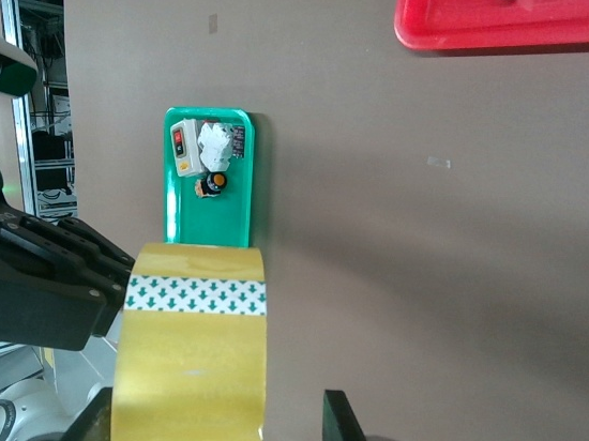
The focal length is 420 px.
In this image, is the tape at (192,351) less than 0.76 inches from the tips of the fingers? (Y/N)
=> N
